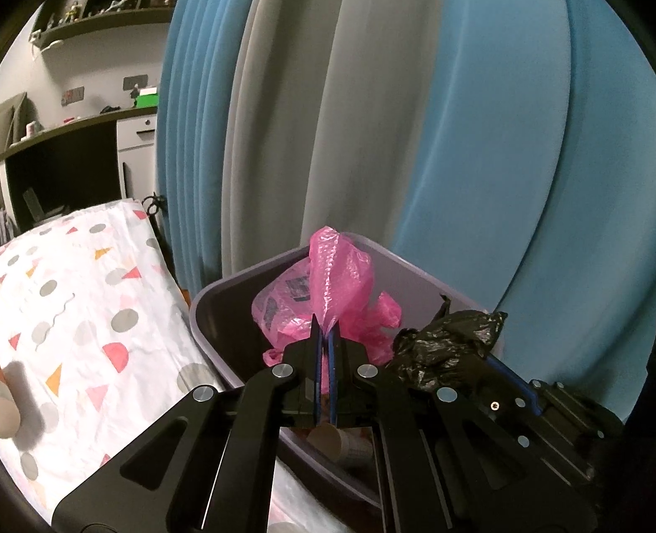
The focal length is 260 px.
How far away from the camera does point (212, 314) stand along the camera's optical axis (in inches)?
7.34

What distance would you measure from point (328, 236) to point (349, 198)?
7.26 inches

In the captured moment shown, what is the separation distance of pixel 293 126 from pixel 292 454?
325 millimetres

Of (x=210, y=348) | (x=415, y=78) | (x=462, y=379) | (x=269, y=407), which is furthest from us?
(x=415, y=78)

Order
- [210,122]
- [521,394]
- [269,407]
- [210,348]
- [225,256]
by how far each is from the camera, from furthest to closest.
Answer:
[225,256] → [210,122] → [210,348] → [521,394] → [269,407]

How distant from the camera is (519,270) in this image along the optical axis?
203 millimetres

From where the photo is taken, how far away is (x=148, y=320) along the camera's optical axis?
0.189 meters

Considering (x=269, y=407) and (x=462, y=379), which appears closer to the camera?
(x=269, y=407)

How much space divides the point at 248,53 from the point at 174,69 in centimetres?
65.4

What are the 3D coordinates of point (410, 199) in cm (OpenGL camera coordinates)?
(9.3, 7.5, -27.0)

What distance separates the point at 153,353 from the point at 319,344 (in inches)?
6.49

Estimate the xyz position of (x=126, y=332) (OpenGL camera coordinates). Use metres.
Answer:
(-0.181, -0.061, -0.171)

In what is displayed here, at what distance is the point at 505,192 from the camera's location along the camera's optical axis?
0.183 metres

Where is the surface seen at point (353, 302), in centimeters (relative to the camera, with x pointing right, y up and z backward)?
(1.1, -1.6, -11.1)

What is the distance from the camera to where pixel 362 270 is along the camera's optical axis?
0.372ft

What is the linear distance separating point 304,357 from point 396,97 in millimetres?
253

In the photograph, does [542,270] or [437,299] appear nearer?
[542,270]

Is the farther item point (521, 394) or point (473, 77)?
point (473, 77)

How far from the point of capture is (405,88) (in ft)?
0.678

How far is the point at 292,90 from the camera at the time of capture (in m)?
0.252

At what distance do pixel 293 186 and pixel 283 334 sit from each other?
0.245m

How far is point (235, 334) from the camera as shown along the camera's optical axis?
0.219 metres

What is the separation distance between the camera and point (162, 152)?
2.618 feet
